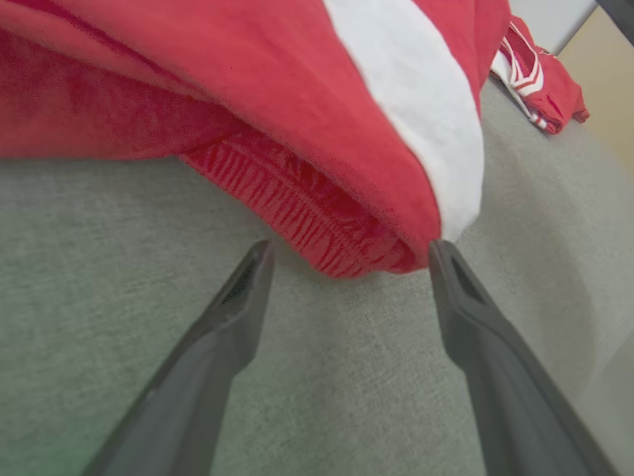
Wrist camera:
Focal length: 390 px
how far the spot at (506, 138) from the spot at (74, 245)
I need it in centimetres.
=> 30 cm
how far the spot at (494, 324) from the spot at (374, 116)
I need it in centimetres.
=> 7 cm
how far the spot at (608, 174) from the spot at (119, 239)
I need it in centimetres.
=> 46 cm
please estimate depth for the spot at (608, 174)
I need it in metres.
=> 0.38 m
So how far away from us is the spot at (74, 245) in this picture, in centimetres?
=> 11 cm
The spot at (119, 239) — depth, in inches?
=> 5 in
